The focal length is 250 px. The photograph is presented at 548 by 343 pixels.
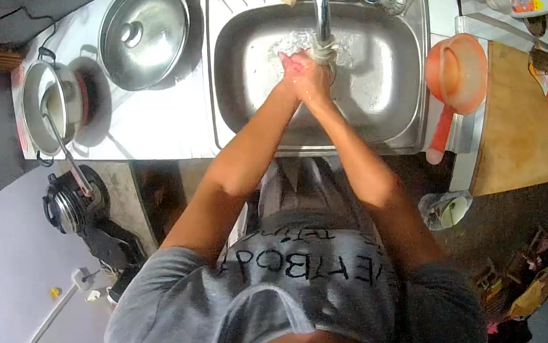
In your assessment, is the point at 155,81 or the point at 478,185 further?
the point at 478,185

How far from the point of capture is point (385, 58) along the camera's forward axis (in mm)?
568

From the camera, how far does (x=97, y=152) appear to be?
629 millimetres

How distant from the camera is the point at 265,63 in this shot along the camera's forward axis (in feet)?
2.078

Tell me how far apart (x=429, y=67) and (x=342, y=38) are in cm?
26.1

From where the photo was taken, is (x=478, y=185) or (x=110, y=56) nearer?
(x=110, y=56)

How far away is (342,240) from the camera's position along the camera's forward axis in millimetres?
275

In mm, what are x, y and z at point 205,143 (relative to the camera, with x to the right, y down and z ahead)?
(-167, -66, 578)

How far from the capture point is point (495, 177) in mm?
513

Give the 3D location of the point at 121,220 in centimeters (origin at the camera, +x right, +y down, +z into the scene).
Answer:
(-76.7, 26.8, 105.4)

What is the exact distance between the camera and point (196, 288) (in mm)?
203

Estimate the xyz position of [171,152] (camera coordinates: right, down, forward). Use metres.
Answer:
(-0.268, -0.046, 0.601)

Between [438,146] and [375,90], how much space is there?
0.907ft

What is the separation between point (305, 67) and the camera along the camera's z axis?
40.4 centimetres

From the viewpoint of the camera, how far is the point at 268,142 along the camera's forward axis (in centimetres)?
40.8

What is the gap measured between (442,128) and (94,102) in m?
0.899

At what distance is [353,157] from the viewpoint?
40.2cm

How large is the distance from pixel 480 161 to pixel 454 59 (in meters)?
0.296

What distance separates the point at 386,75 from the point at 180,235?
62.8 cm

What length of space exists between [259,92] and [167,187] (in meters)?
1.055
